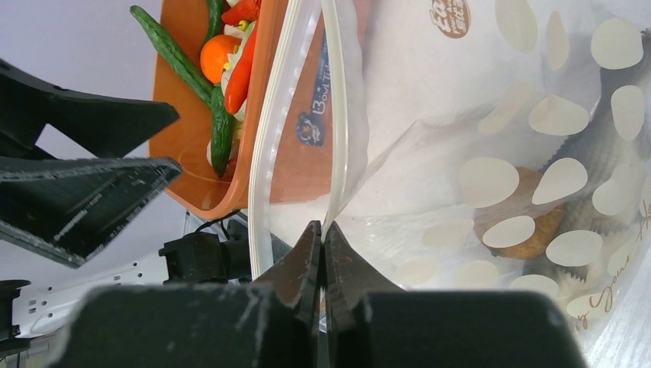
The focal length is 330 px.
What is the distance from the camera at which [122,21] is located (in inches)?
24.35

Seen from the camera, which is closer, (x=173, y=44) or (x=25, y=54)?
(x=173, y=44)

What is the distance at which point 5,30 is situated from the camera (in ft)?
1.756

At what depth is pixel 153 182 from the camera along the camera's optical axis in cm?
19.4

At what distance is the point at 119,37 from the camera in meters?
0.622

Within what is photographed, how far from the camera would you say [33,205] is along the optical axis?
171mm

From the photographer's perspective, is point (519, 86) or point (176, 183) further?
point (176, 183)

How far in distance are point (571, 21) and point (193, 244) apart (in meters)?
0.500

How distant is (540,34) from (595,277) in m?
0.200

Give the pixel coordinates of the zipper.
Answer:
[264,153]

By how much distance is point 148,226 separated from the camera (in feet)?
2.556

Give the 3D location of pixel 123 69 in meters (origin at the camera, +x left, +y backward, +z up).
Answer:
(0.398, -0.640, 0.228)

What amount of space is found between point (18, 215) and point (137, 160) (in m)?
0.062

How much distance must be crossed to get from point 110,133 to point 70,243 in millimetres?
108

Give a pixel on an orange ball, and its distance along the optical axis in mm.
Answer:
[217, 56], 446 mm

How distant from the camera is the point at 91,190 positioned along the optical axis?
0.179 meters

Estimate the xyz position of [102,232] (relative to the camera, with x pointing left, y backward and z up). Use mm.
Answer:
(133, -194, -30)

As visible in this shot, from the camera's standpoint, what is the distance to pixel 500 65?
0.295 meters

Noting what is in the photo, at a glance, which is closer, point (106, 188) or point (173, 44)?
point (106, 188)
